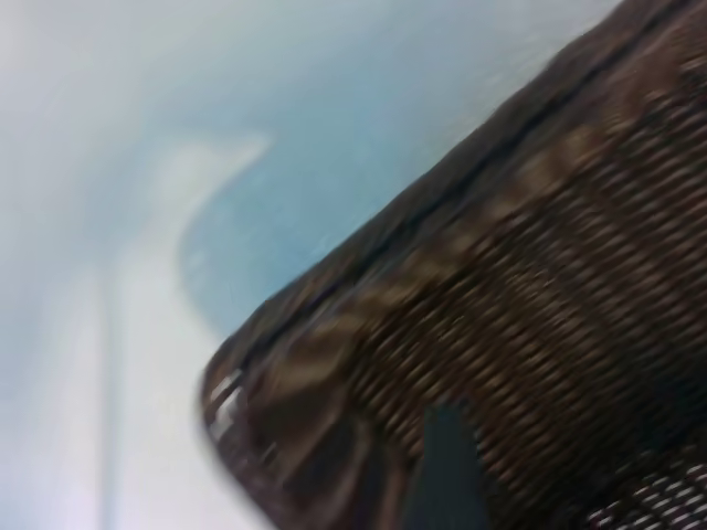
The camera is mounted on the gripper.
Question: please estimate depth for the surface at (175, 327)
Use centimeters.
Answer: around 20 centimeters

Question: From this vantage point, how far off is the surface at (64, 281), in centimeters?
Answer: around 20 centimeters

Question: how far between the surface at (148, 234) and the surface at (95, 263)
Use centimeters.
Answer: around 2 centimeters

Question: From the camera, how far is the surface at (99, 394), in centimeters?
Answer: around 21 centimeters

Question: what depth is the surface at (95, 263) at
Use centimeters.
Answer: around 20 centimeters

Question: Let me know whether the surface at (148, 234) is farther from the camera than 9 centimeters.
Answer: yes

